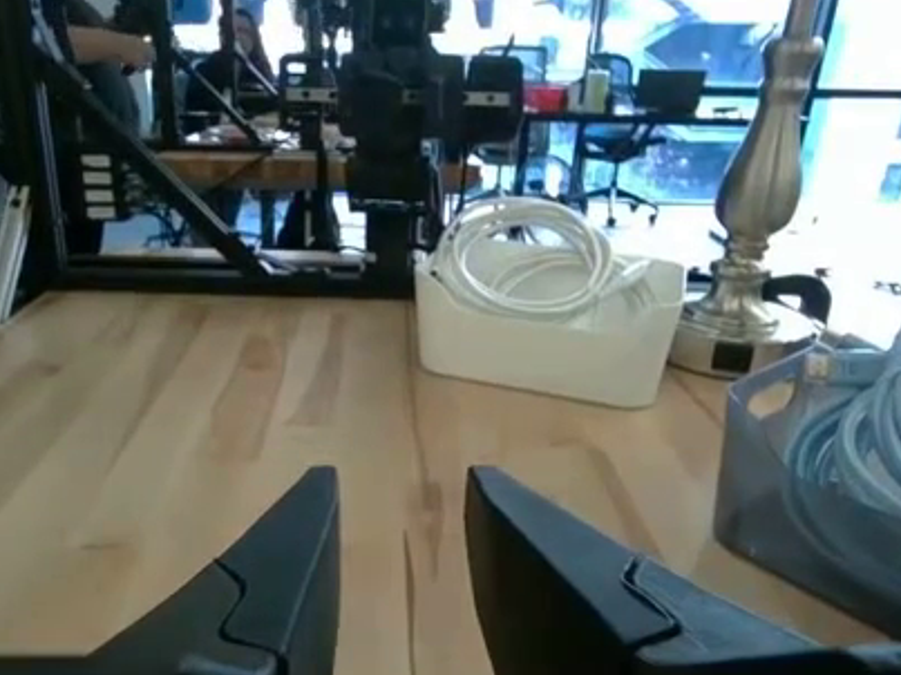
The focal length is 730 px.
The side offset from the fingertips to the translucent grey bin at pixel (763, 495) works out to 19 centimeters right.
The estimated depth of the translucent grey bin from the camera is 35 centimeters.
